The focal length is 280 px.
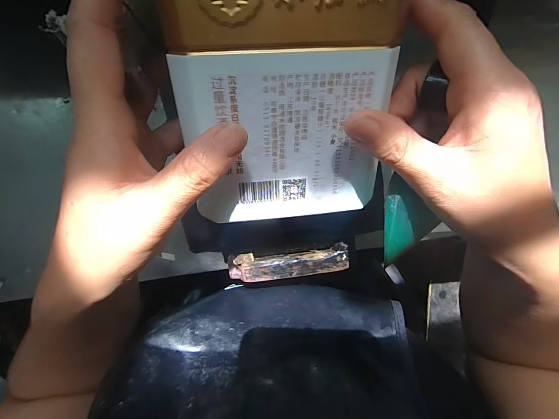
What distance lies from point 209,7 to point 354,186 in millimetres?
113

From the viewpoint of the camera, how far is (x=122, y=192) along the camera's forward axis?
0.125 m

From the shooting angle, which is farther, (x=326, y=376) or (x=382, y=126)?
(x=326, y=376)

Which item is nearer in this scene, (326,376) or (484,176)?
(484,176)

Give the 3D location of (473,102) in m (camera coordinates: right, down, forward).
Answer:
(0.085, -0.047, 0.125)

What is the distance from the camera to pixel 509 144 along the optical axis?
12.7 centimetres

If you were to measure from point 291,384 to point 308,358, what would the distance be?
2.3 centimetres

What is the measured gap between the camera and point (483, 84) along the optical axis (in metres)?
0.122

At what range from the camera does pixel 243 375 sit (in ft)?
0.625

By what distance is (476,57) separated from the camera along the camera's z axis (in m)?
0.124

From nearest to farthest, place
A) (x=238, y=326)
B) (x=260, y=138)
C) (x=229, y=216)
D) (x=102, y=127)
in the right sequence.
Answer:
(x=102, y=127), (x=260, y=138), (x=229, y=216), (x=238, y=326)

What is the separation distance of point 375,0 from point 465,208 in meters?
0.101

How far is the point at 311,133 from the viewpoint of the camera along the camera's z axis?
0.484 feet

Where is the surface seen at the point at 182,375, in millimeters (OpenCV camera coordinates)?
(-65, 111, 191)

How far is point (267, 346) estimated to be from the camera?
0.211m

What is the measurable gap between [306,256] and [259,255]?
4.0cm

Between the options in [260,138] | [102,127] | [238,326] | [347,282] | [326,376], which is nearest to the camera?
[102,127]

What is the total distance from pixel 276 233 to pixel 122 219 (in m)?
0.130

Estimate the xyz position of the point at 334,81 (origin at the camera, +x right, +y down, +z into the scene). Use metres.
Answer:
(0.026, -0.061, 0.135)

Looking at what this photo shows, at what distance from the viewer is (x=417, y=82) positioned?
0.154m

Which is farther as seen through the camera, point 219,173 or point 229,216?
point 229,216

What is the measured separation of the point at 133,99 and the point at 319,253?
0.564ft

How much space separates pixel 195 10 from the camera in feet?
0.371
